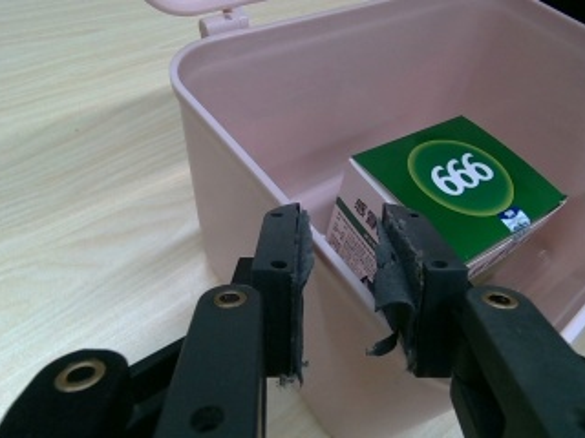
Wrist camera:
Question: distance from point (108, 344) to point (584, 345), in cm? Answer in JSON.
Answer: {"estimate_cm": 27.0}

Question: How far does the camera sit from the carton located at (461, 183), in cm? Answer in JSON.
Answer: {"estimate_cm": 18.8}

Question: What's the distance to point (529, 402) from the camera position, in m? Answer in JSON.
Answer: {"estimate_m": 0.049}

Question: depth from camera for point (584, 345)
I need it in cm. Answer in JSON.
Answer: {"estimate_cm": 22.9}

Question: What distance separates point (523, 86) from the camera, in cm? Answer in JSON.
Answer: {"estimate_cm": 24.1}

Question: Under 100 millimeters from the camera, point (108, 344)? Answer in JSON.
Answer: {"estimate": false}

